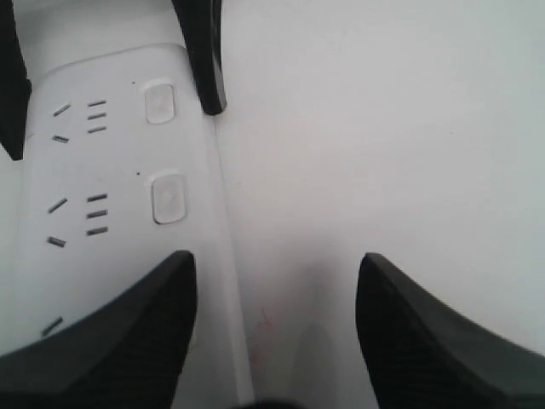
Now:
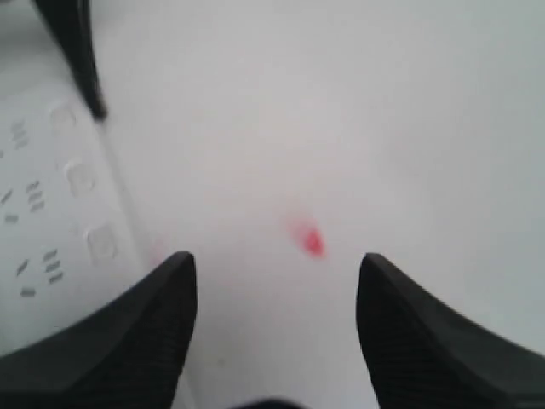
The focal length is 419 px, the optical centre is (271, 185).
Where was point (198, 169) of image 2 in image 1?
[345, 216]
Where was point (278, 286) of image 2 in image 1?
out of view
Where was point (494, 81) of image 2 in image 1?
out of view
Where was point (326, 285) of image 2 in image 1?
out of view
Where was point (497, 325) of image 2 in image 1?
out of view
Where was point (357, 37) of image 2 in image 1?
out of view
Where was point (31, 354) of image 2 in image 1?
on the gripper
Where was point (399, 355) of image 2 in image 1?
on the gripper
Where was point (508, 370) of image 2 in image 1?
on the gripper
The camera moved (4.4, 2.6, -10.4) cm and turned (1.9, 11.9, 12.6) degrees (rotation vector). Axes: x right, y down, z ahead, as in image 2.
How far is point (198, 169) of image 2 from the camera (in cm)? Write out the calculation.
In image 1: (345, 216)
Lens distortion: small
With the camera's turn undone = (345, 216) rotated by (-1.9, -11.9, -12.6) degrees = (264, 222)
Parallax in x = 264 - 198 = 66 px
Pixels from centre = 264 - 271 = -7 px
Depth = (focal length * move right - pixels from centre * move ahead) / parallax = (419 * 4.4 - (-7) * (-10.4)) / 66 = (1843.6 - 72.8) / 66 = 1770.8 / 66 = 26.8 cm
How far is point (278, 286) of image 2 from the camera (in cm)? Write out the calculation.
In image 1: out of view, so can't triangulate
Depth ~ 24.8 cm
